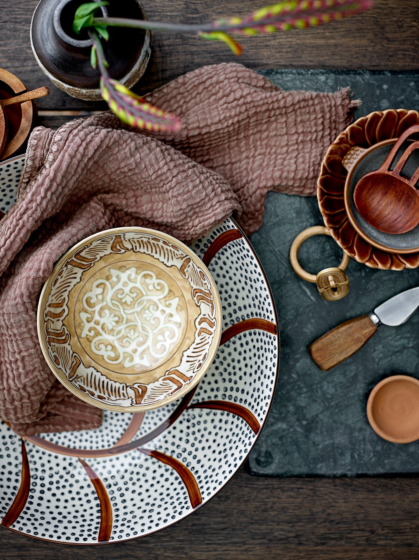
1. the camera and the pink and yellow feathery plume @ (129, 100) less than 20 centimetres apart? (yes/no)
no
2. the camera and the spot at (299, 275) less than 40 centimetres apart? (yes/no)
no
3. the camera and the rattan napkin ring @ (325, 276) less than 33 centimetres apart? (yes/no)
no
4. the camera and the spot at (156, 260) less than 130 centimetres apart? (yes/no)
yes
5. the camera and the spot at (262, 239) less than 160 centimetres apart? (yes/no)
yes
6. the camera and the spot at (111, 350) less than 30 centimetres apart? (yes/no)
no
